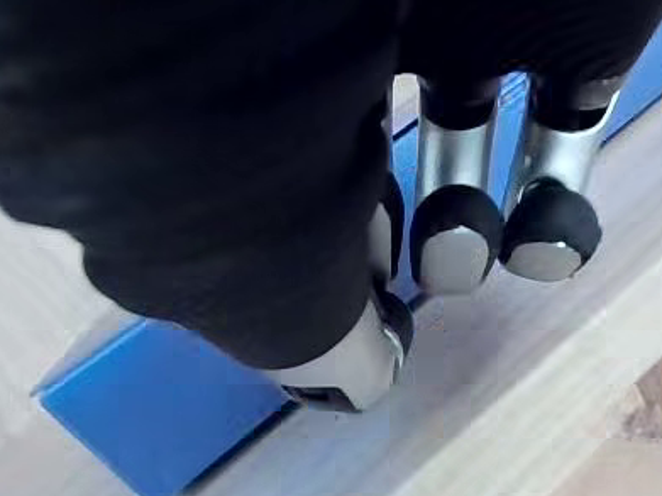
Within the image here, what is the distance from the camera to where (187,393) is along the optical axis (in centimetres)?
15.1

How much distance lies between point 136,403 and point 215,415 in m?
0.023

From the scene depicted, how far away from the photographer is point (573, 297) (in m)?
0.128

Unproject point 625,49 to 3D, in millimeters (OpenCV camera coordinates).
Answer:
(46, -31, 81)

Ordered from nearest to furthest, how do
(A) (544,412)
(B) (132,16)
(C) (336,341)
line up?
1. (B) (132,16)
2. (C) (336,341)
3. (A) (544,412)

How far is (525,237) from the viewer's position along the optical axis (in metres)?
0.108

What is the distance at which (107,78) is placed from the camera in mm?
47

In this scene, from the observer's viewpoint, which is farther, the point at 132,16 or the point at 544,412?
the point at 544,412

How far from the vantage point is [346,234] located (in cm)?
7.1

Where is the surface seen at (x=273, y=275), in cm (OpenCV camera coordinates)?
(-0.7, 0.4, 6.8)

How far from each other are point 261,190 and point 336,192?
1.1 cm

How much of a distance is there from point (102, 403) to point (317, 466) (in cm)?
6.4

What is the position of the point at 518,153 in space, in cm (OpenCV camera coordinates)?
(4.6, -2.3, 12.5)

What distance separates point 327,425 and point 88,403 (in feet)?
0.217

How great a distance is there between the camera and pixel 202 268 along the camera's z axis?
64 millimetres

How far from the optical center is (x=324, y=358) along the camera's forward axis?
89 millimetres

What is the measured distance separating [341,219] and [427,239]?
0.137ft

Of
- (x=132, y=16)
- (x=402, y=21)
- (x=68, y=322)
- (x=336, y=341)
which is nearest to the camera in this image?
(x=132, y=16)

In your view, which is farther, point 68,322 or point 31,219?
point 68,322

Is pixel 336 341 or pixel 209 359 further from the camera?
pixel 209 359

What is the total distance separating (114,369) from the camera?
14.4 cm

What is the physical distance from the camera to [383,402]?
134 millimetres
